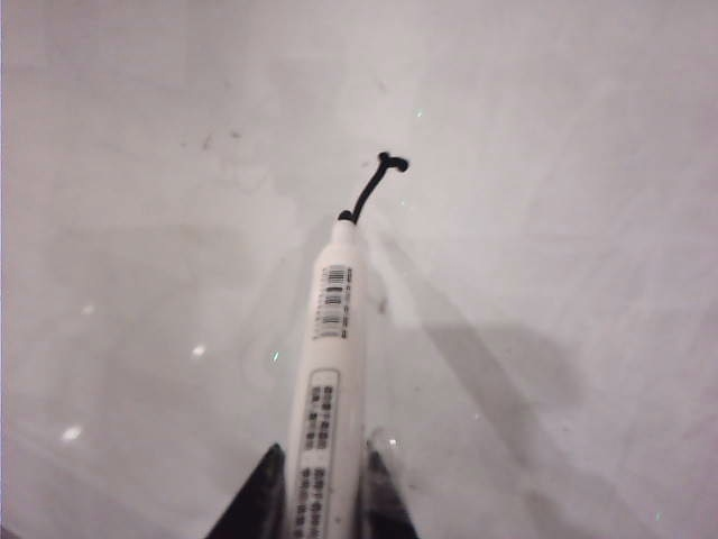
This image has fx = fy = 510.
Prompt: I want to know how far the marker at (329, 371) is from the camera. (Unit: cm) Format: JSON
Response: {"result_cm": 10.5}

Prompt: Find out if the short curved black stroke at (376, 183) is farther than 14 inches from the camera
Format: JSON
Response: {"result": false}

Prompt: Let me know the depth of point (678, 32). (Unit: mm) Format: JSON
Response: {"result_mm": 127}

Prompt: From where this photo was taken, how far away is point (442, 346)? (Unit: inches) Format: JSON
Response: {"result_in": 6.8}

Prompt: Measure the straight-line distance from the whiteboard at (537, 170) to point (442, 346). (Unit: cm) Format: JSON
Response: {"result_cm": 6.5}

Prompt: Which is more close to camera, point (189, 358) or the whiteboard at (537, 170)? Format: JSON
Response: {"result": "whiteboard at (537, 170)"}

